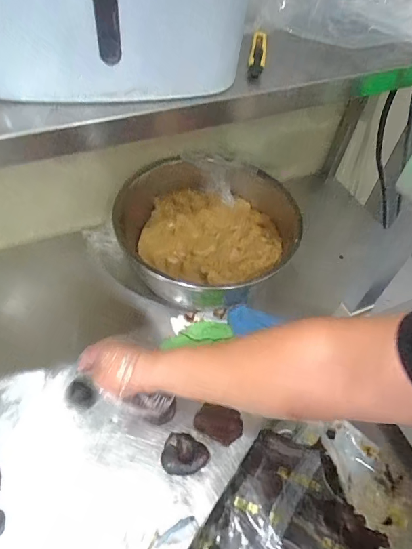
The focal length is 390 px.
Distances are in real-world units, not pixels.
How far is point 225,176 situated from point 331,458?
1.836ft

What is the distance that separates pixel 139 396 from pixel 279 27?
18.94 inches

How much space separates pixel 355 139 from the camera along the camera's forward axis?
96.1cm

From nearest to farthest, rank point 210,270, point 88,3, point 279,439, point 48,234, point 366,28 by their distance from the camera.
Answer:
point 88,3 → point 366,28 → point 279,439 → point 210,270 → point 48,234

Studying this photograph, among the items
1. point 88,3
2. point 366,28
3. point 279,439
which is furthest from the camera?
point 279,439

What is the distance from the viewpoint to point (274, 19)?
16.91 inches

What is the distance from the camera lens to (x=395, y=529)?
1.788 ft

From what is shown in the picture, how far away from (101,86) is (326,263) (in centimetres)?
102.6

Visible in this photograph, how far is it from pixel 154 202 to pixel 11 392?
0.446 metres

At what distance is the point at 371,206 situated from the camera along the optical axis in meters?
1.263

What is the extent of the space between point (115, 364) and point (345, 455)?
0.374m

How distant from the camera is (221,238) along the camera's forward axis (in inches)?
31.83

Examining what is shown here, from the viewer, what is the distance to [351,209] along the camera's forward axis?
1049 mm

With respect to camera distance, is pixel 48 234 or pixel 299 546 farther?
pixel 48 234

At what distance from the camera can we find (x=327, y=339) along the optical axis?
0.362 meters

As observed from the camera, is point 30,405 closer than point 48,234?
Yes

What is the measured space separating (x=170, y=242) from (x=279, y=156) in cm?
44.0

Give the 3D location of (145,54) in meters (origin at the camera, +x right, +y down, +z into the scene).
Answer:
(-0.099, -0.359, 0.633)

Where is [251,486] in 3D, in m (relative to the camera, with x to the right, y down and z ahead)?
(0.059, 0.279, 0.511)

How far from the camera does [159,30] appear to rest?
564 millimetres

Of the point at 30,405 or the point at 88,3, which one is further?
the point at 30,405

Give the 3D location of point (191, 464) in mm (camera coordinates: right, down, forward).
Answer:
(-21, 273, 558)

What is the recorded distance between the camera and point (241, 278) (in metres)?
0.750
